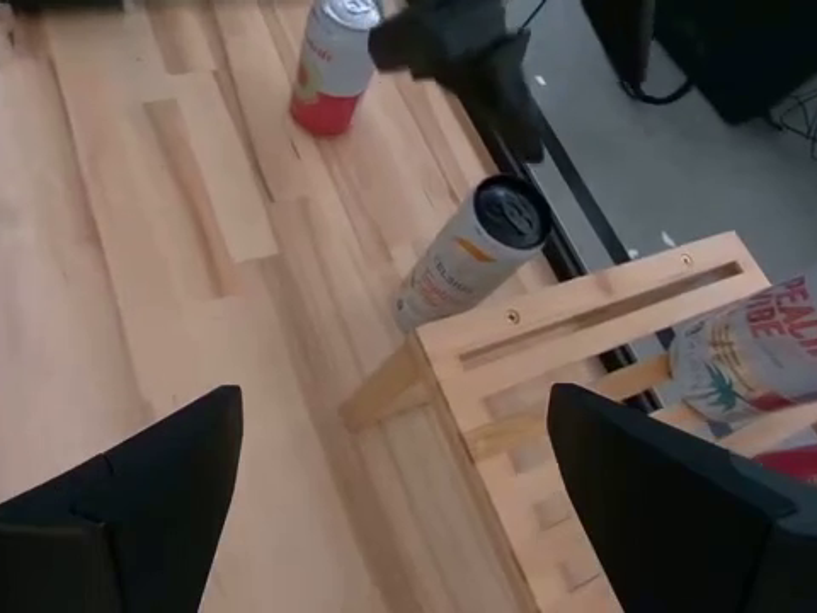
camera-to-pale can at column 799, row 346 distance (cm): 24
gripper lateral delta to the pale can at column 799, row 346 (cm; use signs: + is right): +18
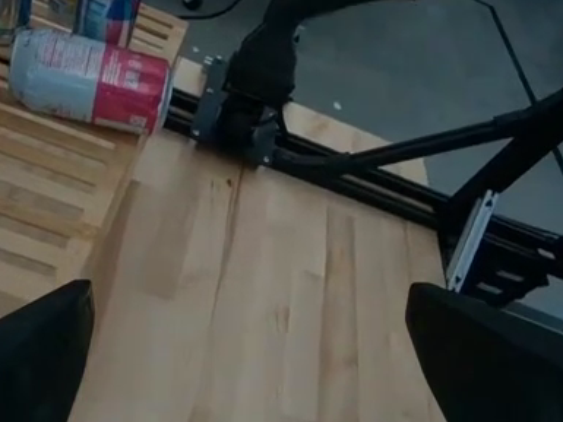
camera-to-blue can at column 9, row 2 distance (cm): 40
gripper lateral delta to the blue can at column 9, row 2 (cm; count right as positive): -19
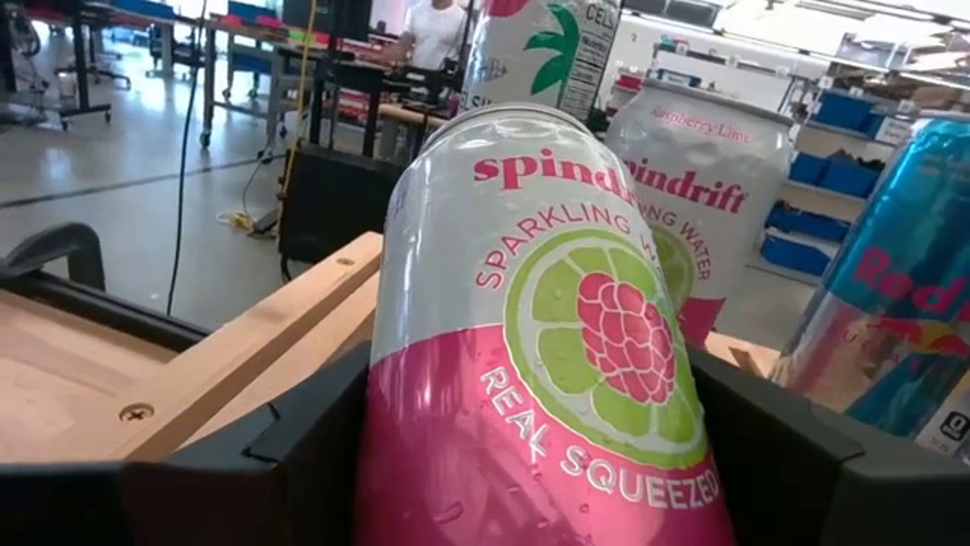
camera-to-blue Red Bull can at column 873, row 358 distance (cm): 19
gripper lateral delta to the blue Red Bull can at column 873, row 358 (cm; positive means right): +14
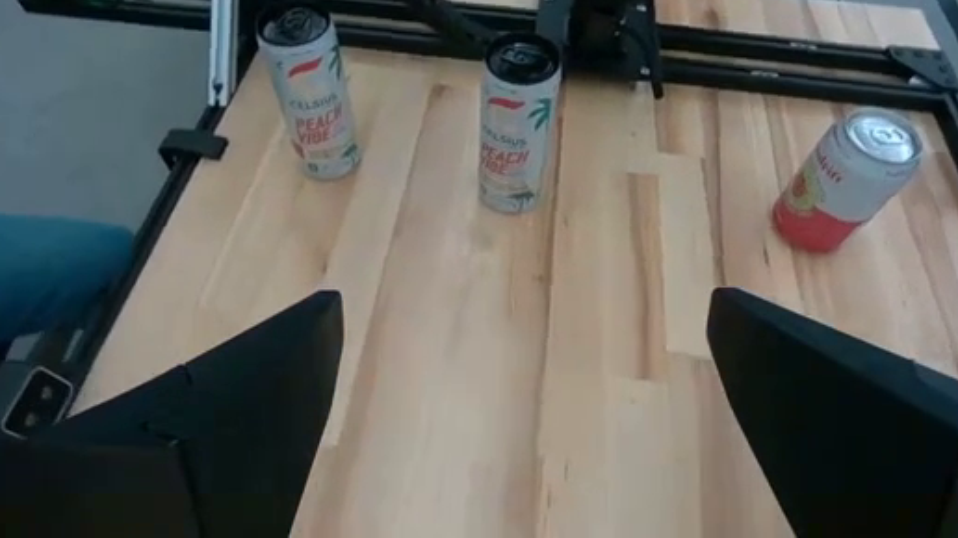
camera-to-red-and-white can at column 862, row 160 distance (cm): 43
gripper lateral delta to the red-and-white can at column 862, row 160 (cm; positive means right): +27
